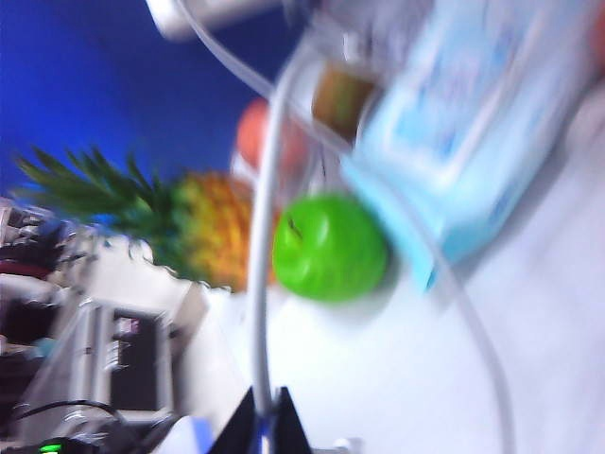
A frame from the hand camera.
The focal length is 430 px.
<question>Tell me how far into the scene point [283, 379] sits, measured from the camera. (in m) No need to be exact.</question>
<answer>0.36</answer>
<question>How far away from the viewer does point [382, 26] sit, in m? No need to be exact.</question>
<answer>0.39</answer>
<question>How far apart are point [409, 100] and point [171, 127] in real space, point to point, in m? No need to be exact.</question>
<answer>0.32</answer>
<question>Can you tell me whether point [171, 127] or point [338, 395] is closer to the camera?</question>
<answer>point [338, 395]</answer>
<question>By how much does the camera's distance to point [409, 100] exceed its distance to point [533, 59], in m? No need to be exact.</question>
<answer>0.06</answer>
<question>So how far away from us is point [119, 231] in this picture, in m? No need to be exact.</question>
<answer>0.33</answer>
